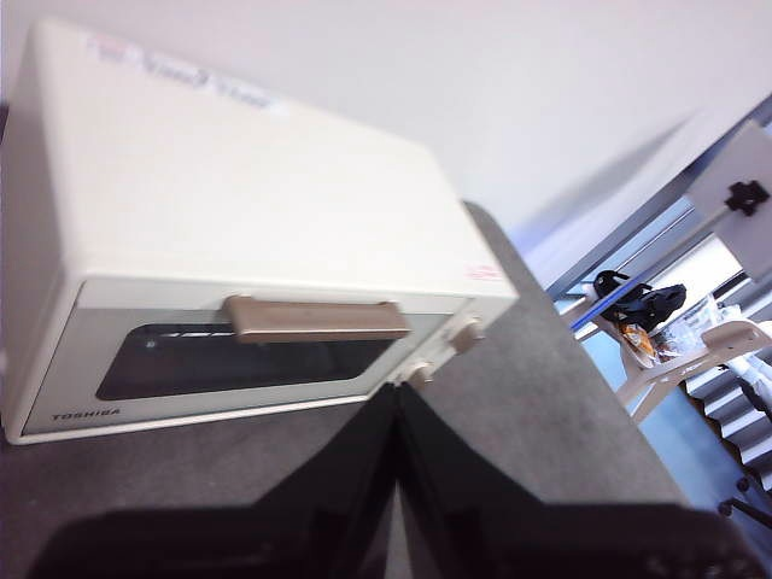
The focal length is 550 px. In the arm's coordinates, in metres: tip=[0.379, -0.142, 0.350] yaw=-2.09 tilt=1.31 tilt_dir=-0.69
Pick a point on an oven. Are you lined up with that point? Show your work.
Oven: at (253, 240)
Going straight down, the gripper lands: below the image
Gap right in the image ≈ -0.028 m
Gap up in the image ≈ 0.195 m
Image right, in the arm's axes = (cos(yaw), sin(yaw)) = (cos(-2.09), sin(-2.09)) = (-0.496, -0.868)
Image up, in the arm's axes = (-sin(yaw), cos(yaw)) = (0.868, -0.496)
Move = gap right × image right + gap up × image up = -0.028 × (-0.496, -0.868) + 0.195 × (0.868, -0.496) = (0.183, -0.072) m
Goal = tip + move = (0.379, -0.142) + (0.183, -0.072) = (0.562, -0.214) m
Length of the move = √(0.183² + (-0.072)²) = 0.197 m
Lined up (within 0.02 m)? 0.197 ≥ 0.02, so no
